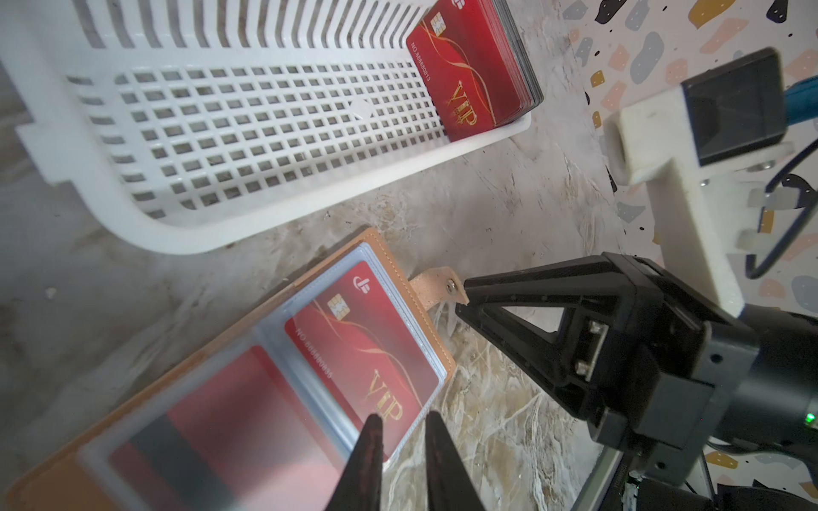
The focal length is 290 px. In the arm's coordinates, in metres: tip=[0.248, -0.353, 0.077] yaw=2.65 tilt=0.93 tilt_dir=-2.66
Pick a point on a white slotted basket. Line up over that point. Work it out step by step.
White slotted basket: at (220, 116)
Where the gripper would land: (339, 404)
Error right in the picture ~ -0.064 m
Error up in the picture ~ 0.120 m
Picture right, in the arm's axes = (cos(yaw), sin(yaw)) = (cos(2.65), sin(2.65)) = (-0.882, 0.472)
Picture up, in the arm's axes = (-sin(yaw), cos(yaw)) = (-0.472, -0.882)
Move = error right * picture right + error up * picture up = -0.064 * (-0.882, 0.472) + 0.120 * (-0.472, -0.882) = (0.000, -0.136) m
New position = tip + move = (0.248, -0.353) + (0.000, -0.136) = (0.248, -0.489) m
Distance to move = sqrt(0.000**2 + (-0.136)**2) = 0.136 m
Lined up before moving (within 0.02 m)? 0.136 >= 0.02, so no
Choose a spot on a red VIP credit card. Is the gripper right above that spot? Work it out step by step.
Red VIP credit card: at (350, 334)
Where the gripper would land: (339, 404)
Error right in the picture ~ 0.004 m
Error up in the picture ~ 0.029 m
Picture right, in the arm's axes = (cos(yaw), sin(yaw)) = (cos(2.65), sin(2.65)) = (-0.882, 0.472)
Picture up, in the arm's axes = (-sin(yaw), cos(yaw)) = (-0.472, -0.882)
Move = error right * picture right + error up * picture up = 0.004 * (-0.882, 0.472) + 0.029 * (-0.472, -0.882) = (-0.017, -0.024) m
New position = tip + move = (0.248, -0.353) + (-0.017, -0.024) = (0.231, -0.377) m
Distance to move = sqrt((-0.017)**2 + (-0.024)**2) = 0.029 m
Lined up (within 0.02 m)? 0.029 >= 0.02, so no
